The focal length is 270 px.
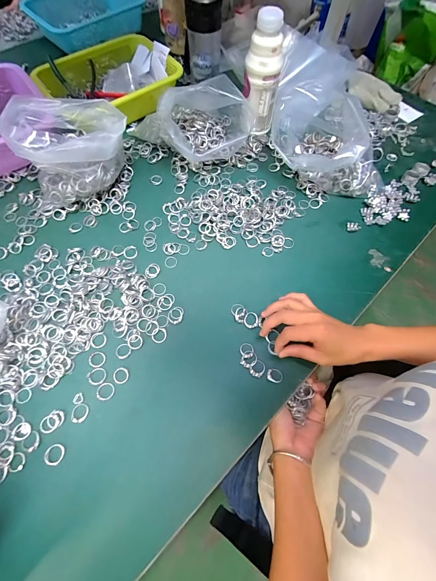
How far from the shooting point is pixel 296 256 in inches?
17.72

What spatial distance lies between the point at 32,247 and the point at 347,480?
51.6cm

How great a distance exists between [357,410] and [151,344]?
10.38 inches

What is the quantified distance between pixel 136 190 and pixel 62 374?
1.089 feet

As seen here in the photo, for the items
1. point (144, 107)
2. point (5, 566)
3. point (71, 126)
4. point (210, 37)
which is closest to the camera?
point (5, 566)

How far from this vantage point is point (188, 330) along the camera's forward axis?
15.71 inches

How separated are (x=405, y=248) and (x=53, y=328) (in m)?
0.581

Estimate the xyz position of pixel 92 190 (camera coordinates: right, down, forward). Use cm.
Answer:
(-21.5, -17.2, 45.2)

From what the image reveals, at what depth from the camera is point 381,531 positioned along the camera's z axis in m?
0.177

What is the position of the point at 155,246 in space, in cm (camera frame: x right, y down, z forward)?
(-10.6, -7.5, 45.1)

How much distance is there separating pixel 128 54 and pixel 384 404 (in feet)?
2.707

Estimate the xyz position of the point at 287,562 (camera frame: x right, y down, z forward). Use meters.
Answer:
(0.075, 0.291, 0.305)

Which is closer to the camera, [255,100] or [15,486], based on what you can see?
[15,486]

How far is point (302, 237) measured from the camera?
46.4 centimetres

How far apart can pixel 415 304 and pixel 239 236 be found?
3.611 feet

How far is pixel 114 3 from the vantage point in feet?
2.248

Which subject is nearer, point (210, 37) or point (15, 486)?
point (15, 486)

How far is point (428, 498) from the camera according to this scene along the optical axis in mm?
170

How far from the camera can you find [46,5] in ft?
2.246

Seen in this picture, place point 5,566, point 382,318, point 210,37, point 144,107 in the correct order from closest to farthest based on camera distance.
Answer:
point 5,566
point 210,37
point 144,107
point 382,318

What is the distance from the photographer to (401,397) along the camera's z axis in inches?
9.20

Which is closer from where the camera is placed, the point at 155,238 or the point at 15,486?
the point at 15,486

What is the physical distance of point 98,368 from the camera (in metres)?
0.373
